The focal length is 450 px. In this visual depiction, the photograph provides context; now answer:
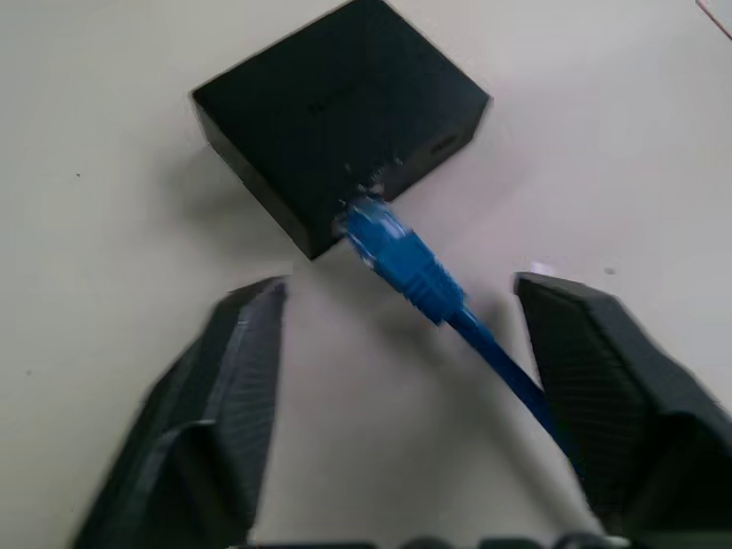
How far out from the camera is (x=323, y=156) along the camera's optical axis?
101mm

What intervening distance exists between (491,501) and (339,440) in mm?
34

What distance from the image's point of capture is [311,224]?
0.097 meters

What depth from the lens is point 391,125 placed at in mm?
106

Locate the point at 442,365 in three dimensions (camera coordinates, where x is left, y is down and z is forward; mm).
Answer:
(-19, 21, 103)

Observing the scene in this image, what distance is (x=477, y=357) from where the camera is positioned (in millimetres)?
104

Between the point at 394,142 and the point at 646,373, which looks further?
the point at 394,142

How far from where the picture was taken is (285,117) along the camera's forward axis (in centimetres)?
10.4

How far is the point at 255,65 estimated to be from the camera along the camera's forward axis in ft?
0.354

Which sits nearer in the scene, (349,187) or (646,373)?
(646,373)

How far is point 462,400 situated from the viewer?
0.100m

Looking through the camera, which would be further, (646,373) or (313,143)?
(313,143)

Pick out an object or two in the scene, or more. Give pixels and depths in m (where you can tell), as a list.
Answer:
- small flat matte-black plastic box [343, 108]: 0.106 m
- thin bright-blue Ethernet cable [403, 264]

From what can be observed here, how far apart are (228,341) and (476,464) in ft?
0.198

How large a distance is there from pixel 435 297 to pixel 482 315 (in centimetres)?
1.9

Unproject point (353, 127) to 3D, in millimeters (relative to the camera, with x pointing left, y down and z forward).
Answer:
(1, -34, 105)

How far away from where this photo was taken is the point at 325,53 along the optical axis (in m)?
0.111

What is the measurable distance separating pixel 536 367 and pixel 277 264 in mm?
64
